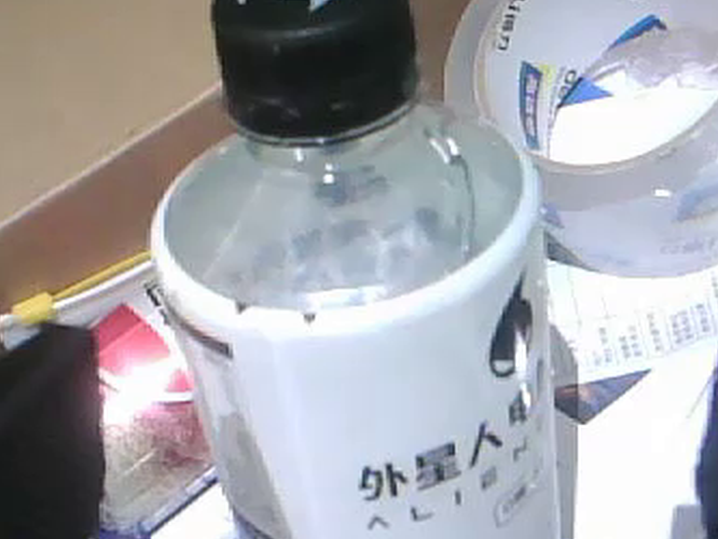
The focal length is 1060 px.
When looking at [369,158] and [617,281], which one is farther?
[617,281]

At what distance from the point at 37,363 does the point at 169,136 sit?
0.210m

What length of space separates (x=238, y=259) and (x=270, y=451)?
28 mm

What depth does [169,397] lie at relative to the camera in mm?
295

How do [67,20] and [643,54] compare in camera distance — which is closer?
[643,54]

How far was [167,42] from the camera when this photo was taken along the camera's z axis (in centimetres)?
34.9

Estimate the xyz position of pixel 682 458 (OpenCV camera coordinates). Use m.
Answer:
(0.086, 0.050, 0.287)

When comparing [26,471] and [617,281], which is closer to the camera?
[26,471]

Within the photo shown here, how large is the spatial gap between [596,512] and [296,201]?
0.176 metres

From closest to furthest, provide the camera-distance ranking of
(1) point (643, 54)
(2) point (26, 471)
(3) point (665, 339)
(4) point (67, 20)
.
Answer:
(2) point (26, 471) < (3) point (665, 339) < (1) point (643, 54) < (4) point (67, 20)

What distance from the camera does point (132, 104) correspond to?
324 millimetres

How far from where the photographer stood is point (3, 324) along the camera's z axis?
1.059ft

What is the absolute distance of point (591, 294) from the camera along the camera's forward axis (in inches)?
12.27

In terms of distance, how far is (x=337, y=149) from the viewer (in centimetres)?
14.2

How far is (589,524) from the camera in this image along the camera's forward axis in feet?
0.940

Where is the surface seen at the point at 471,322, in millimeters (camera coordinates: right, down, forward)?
(15, 7, 138)

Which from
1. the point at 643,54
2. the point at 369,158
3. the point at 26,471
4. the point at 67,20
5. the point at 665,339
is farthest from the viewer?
the point at 67,20

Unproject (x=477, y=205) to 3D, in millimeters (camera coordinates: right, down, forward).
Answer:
(16, -9, 142)

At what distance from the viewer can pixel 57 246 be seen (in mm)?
318

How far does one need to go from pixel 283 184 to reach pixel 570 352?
0.181 meters

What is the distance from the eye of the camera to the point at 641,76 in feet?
1.107

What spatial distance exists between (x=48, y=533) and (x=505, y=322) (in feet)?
0.206

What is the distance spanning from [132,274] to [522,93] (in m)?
0.129
